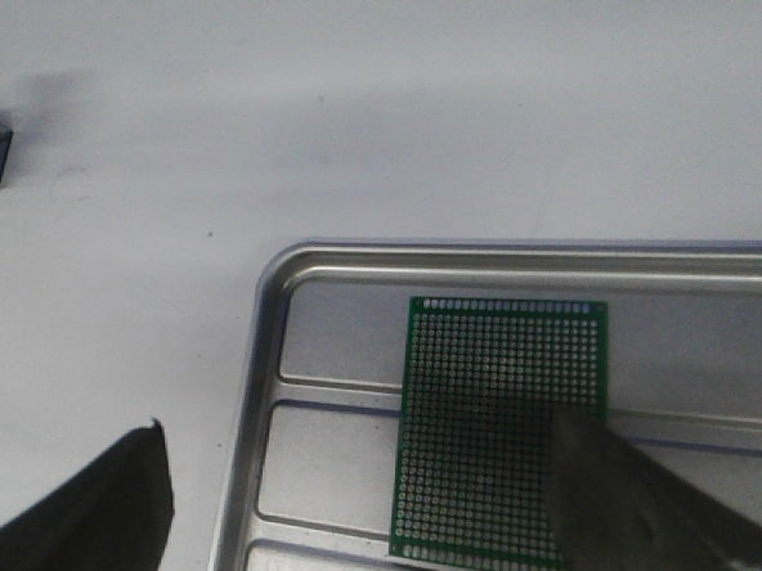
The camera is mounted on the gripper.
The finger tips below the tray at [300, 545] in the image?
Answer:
No
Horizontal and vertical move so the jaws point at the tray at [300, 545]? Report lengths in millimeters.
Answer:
Left by 18 mm, down by 74 mm
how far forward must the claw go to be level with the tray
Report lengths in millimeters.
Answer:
62 mm
